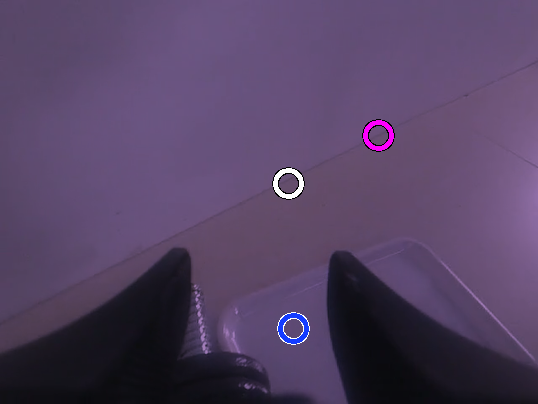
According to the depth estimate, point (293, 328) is 38 cm from the camera.
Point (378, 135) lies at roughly 64 cm from the camera.
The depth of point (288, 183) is 53 cm.
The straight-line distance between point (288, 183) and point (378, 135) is 19 cm.
